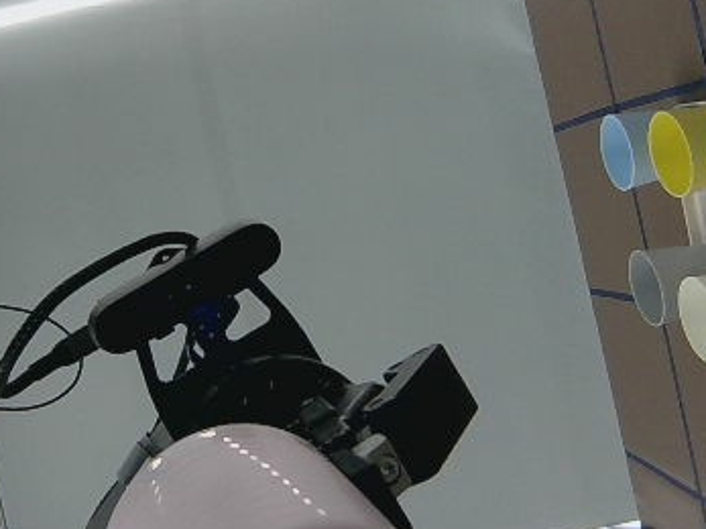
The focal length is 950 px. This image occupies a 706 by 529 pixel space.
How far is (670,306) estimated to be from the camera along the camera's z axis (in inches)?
37.67

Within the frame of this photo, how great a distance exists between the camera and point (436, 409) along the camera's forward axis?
0.337m

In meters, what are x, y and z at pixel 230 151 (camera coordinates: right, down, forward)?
(-0.304, -0.282, 2.342)

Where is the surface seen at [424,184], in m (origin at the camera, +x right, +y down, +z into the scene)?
(0.174, -0.200, 2.374)

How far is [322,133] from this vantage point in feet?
7.712

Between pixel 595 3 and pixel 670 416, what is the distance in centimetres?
51.1

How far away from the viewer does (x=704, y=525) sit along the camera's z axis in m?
1.206

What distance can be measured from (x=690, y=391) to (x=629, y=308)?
0.156 meters

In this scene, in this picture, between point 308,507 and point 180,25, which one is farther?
point 180,25

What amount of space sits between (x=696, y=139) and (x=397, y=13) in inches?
63.94

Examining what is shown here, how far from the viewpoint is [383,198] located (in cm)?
236.8

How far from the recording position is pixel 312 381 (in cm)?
38.7

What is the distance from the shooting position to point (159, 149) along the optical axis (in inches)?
91.75

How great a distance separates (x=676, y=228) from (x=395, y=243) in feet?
4.317

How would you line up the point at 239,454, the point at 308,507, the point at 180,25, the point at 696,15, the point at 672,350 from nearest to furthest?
the point at 308,507 < the point at 239,454 < the point at 696,15 < the point at 672,350 < the point at 180,25

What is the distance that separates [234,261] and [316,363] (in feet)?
0.190

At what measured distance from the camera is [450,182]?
7.804 ft

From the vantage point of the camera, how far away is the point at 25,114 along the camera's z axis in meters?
2.309

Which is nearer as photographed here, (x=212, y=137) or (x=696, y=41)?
(x=696, y=41)

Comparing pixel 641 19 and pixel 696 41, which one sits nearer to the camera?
pixel 696 41

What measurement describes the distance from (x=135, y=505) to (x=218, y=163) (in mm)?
2112

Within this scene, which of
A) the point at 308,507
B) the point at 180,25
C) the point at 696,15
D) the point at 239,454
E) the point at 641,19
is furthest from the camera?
the point at 180,25

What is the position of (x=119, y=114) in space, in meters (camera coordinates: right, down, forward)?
(-0.587, -0.376, 2.320)
